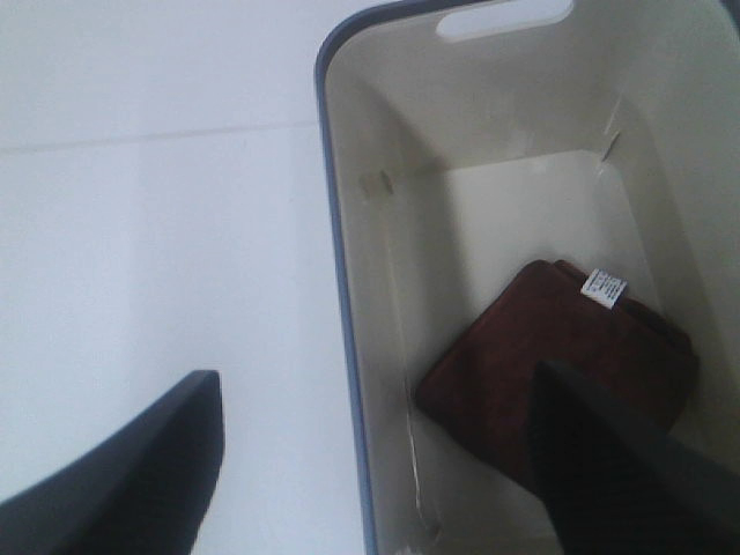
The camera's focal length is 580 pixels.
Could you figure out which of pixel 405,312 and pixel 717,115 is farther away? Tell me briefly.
I think pixel 405,312.
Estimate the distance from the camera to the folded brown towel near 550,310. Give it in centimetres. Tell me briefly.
44.5 cm from the camera.
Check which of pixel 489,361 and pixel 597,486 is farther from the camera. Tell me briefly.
The farther one is pixel 489,361.
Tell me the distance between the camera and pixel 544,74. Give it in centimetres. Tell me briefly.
I'd say 43.0 cm.
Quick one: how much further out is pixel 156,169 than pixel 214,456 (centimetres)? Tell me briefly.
47.5 cm.
